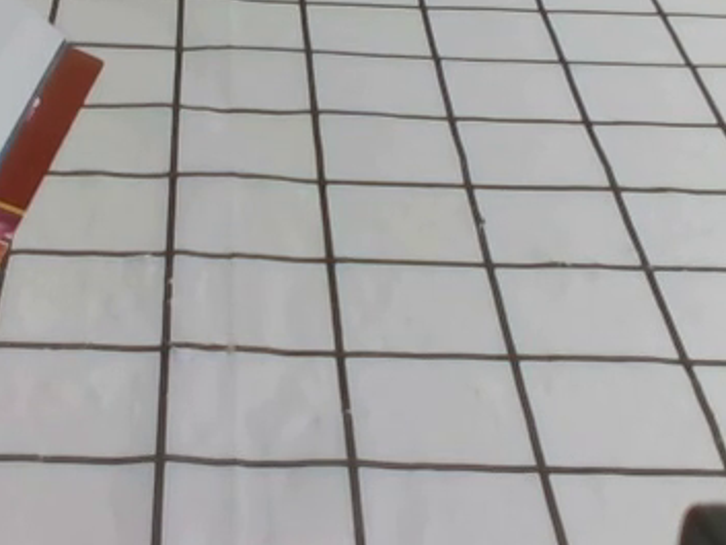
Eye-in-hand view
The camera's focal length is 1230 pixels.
Can you see whether the spot at (x=173, y=381) or the spot at (x=519, y=274) is farther from the camera? -> the spot at (x=519, y=274)
The spot at (x=83, y=42) vs the spot at (x=75, y=488), which is nearer the lens? -> the spot at (x=75, y=488)
How far into the scene is the spot at (x=675, y=48), counting from the camera? Give it in cm. -> 49.3 centimeters
camera to the spot at (x=572, y=319) longer than camera to the spot at (x=552, y=140)? -> nope
If you measured straight from the spot at (x=519, y=274) to the spot at (x=675, y=48) with a ruler, what would you get? Give it in cm. -> 16.4 centimeters
